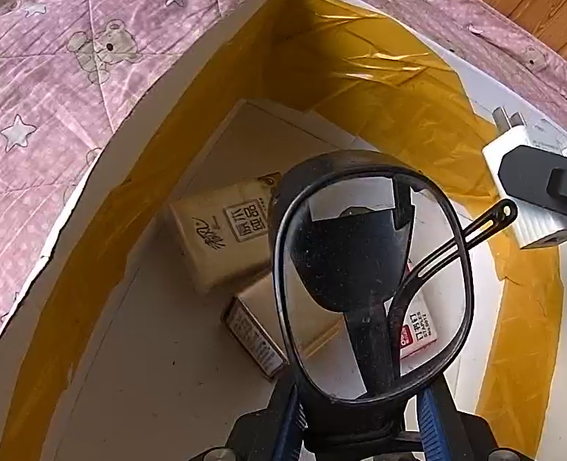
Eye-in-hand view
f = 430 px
In this photo, of the point at x=288, y=160 and the point at x=550, y=209, the one closer to the camera is the point at x=550, y=209.
The z-distance from the camera to the point at x=275, y=48 is twenty-eight centimetres.
As the crow flies, the point at x=288, y=160 to the point at x=275, y=48 is eight centimetres.
The estimated depth of the point at x=457, y=238 from the camera is eleven centimetres.
Seen from the camera, of the point at x=516, y=148 and the point at x=75, y=114 the further one is the point at x=75, y=114.
